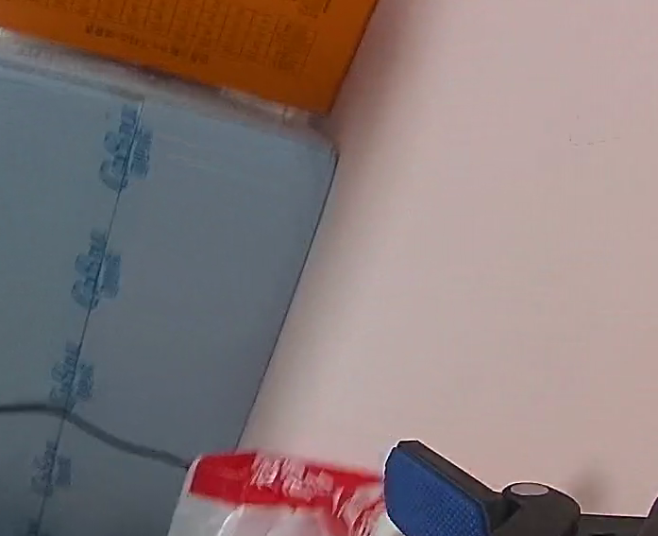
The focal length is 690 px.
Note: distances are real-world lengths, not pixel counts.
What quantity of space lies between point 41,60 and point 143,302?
0.18 meters

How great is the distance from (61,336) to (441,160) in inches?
11.84

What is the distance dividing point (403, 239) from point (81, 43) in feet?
0.92

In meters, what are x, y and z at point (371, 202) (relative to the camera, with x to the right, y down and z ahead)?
(0.026, -0.038, 0.416)

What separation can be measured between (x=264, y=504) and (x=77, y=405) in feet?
0.63

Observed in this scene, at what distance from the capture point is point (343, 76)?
511mm

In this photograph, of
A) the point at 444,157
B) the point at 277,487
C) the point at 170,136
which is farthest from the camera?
the point at 170,136

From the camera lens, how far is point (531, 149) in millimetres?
268

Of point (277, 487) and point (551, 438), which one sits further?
point (277, 487)

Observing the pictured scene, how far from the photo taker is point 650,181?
0.20m

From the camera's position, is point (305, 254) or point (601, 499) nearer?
point (601, 499)

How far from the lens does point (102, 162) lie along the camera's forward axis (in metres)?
0.45

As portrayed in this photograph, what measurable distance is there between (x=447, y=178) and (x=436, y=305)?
0.06 metres

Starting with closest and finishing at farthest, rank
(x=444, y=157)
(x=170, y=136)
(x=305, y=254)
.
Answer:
(x=444, y=157), (x=170, y=136), (x=305, y=254)

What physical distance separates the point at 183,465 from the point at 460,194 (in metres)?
0.34

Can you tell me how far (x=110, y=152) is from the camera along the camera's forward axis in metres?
0.45

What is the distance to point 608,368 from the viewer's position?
200 millimetres

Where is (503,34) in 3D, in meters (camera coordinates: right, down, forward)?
(0.084, -0.105, 0.305)

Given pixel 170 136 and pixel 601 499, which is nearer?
pixel 601 499

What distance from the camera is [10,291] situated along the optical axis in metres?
0.46

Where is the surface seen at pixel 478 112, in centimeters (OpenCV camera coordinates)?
(7.1, -7.1, 31.6)

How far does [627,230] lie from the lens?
207 mm

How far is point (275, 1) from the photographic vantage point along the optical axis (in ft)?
1.54
